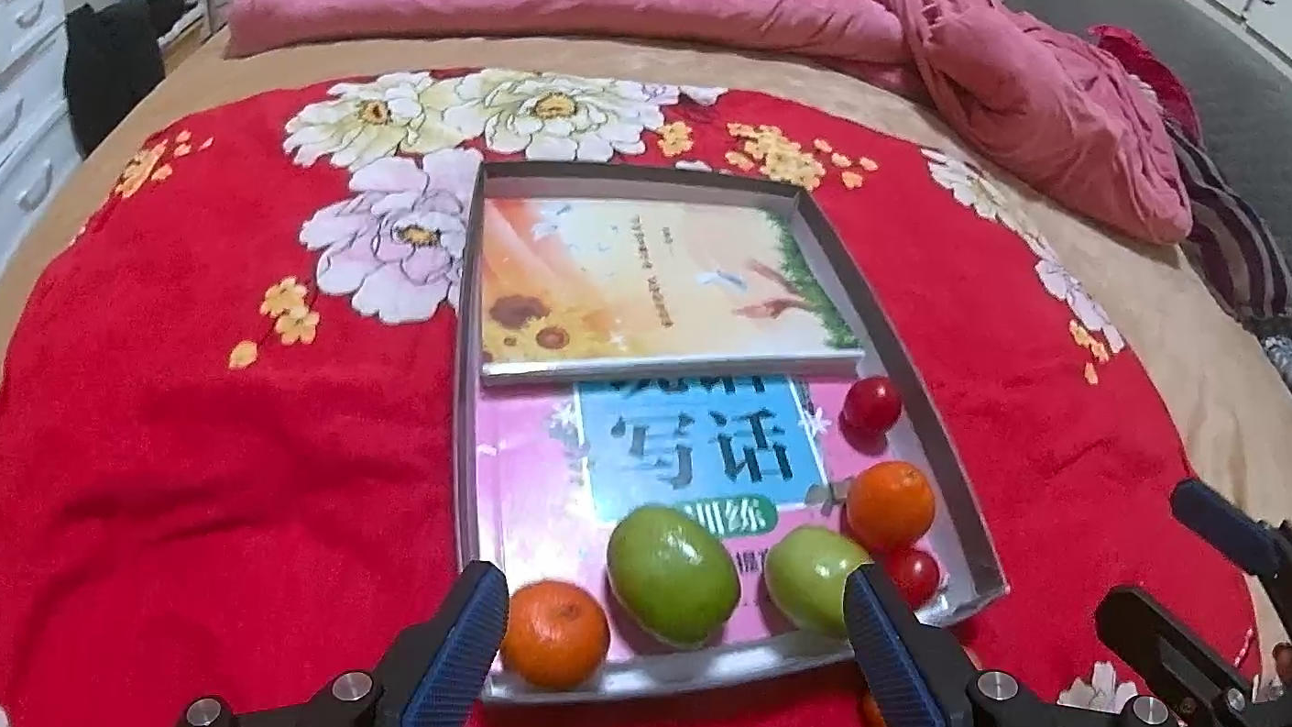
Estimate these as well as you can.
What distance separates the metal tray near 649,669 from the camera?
About 19.7 cm from the camera.
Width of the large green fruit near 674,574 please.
roughly 5.1 cm
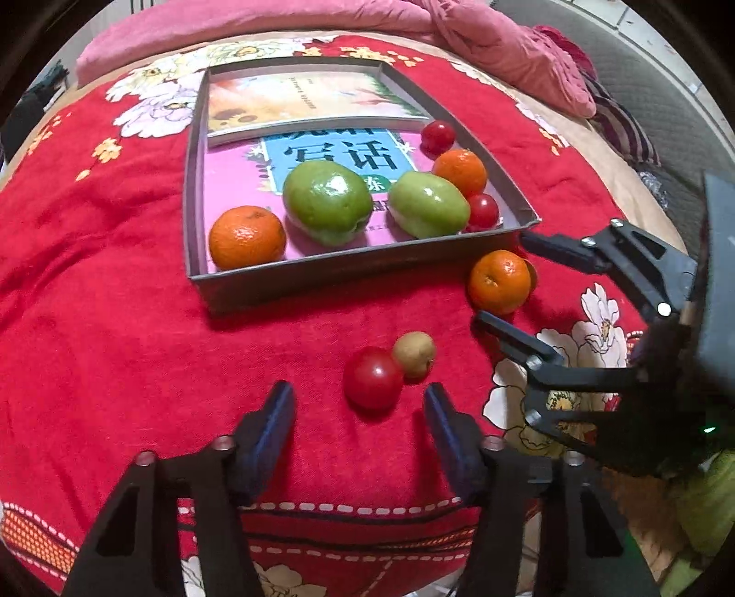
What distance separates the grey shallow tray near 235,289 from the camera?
About 11.8 cm from the camera.
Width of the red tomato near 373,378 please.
roughly 2.7 cm
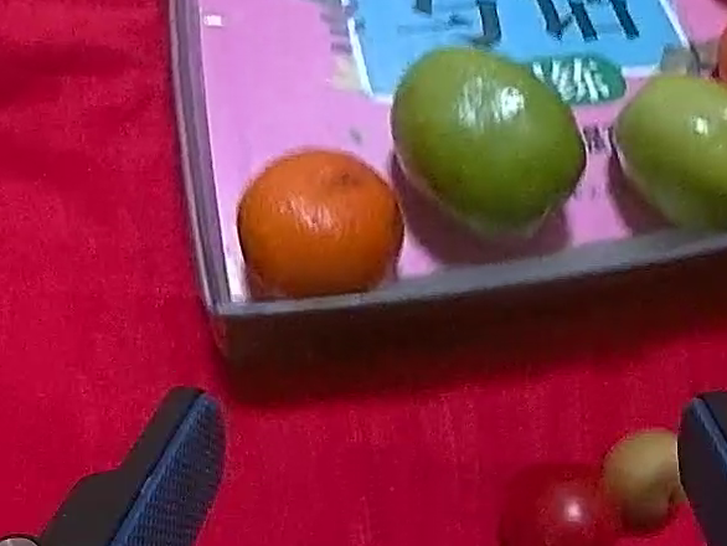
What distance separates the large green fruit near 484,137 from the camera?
About 18.0 cm from the camera.
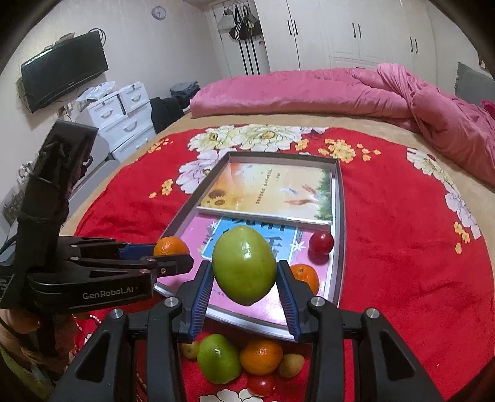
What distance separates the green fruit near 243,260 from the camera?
About 10.1 cm from the camera.
